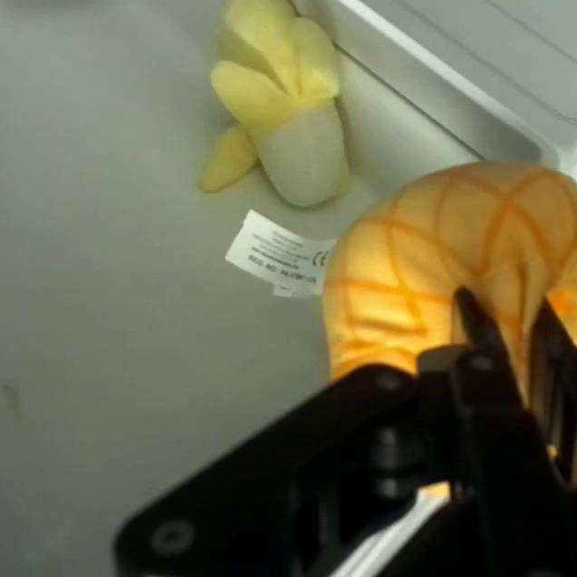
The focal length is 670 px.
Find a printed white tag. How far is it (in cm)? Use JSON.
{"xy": [275, 255], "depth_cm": 38.3}
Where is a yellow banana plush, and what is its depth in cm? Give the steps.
Position in the image: (275, 70)
Opposite edges: (273, 183), (293, 8)
Apparent size = √((293 − 273)² + (183 − 8)²) = 176 px
True size ≈ 10.0 cm
Depth = focal length × true size / apparent size = 670 × 10.0 / 176 = 38.1 cm
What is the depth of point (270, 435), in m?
0.11
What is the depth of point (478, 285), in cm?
16.5
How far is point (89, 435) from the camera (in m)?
0.29
